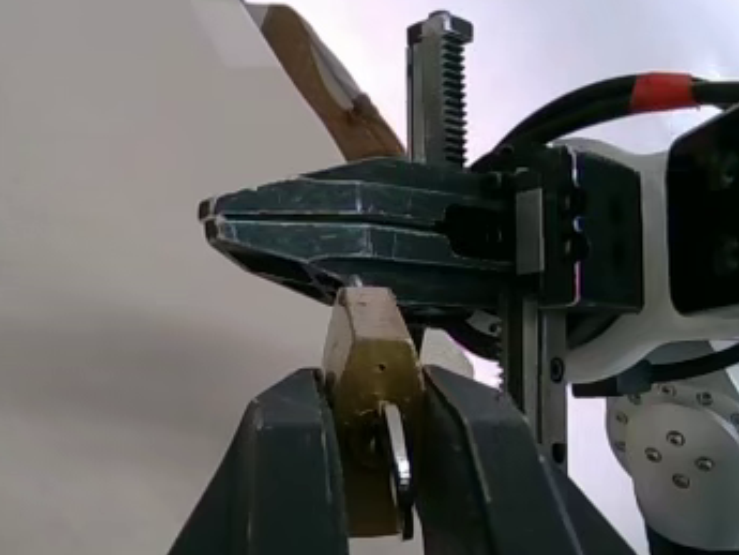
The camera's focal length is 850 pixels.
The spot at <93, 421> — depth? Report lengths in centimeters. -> Close to 28.1 cm.
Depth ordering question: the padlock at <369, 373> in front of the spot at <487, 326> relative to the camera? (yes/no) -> yes
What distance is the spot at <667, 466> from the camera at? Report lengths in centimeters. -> That's 29.0 cm.
